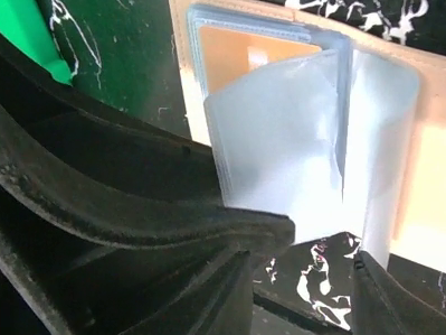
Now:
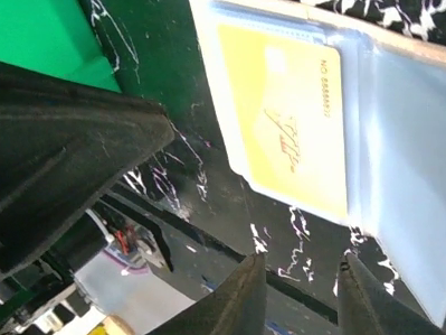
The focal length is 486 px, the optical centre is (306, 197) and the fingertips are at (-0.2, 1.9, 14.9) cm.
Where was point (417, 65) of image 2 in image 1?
[393, 65]
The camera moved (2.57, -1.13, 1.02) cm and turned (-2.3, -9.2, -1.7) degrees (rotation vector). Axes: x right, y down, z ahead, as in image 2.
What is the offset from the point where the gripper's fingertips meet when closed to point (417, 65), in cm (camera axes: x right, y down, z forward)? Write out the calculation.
In image 1: (393, 65)
Lens distortion: small
With the camera's turn undone = (393, 65) rotated by (2.3, 9.2, 1.7) degrees = (483, 41)
Disparity in x = 483 - 417 = 66 px
Pixels from centre = 483 - 306 = 177 px
Depth = (focal length * move right - pixels from centre * move ahead) / disparity = (486 * 2.57 - 177 * 1.02) / 66 = (1249.02 - 180.54) / 66 = 1068.48 / 66 = 16.2 cm
Right of the camera = (x - centre x) * depth / focal length = (417 - 306) * 16.2 / 486 = 3.7 cm
Down from the camera = (y - centre y) * depth / focal length = (65 - 197) * 16.2 / 486 = -4.4 cm
Offset = (right, down, depth) - fingertips = (3.7, -4.4, 16.2) - (-0.2, 1.9, 14.9) = (3.9, -6.3, 1.3) cm
If I closed now, would that point be between the fingertips? no
